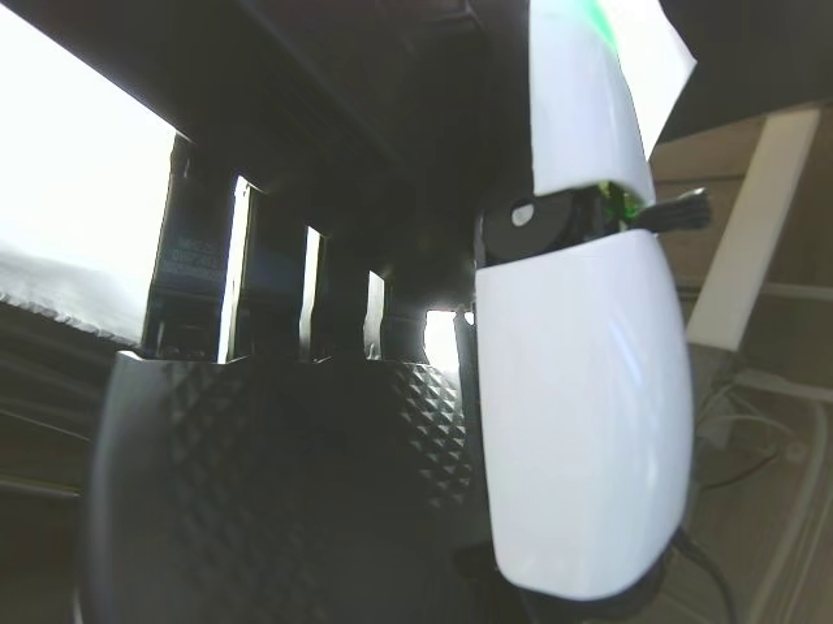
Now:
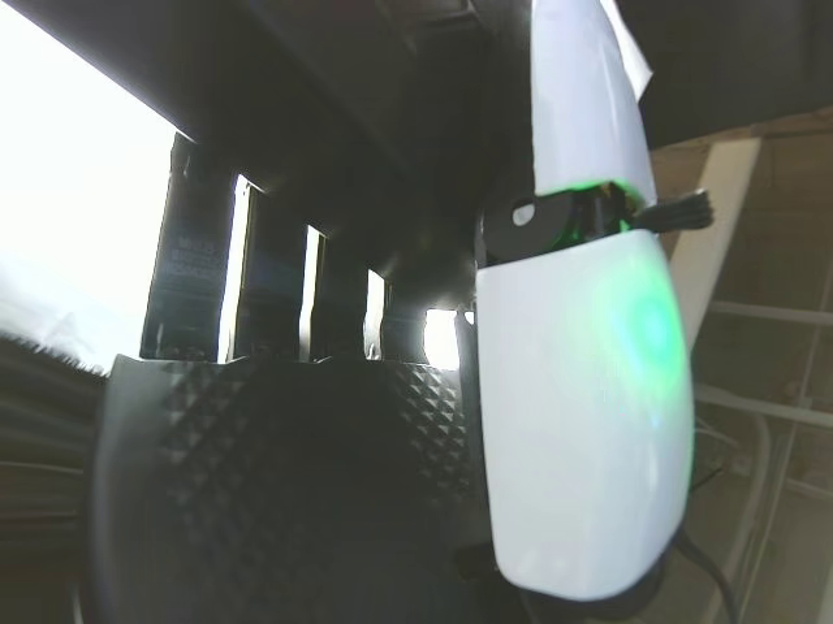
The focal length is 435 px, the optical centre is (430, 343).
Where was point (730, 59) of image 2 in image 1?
[779, 41]
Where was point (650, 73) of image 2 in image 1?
[694, 61]
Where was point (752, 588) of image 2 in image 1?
[805, 578]
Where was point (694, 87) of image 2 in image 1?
[740, 71]
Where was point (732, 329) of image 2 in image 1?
[787, 312]
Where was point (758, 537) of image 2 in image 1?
[812, 526]
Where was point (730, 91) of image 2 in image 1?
[780, 73]
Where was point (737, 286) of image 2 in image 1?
[793, 267]
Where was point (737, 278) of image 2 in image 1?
[793, 259]
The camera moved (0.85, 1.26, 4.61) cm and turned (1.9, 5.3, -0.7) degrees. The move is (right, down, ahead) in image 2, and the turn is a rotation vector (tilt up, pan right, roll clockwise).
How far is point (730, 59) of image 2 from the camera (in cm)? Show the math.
Match in image 1: (779, 41)
Lens distortion: too large to triangulate
Depth by eye ~ 73.3 cm
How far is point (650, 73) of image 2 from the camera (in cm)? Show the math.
Match in image 1: (694, 61)
Lens distortion: too large to triangulate
Depth by eye ~ 72.6 cm
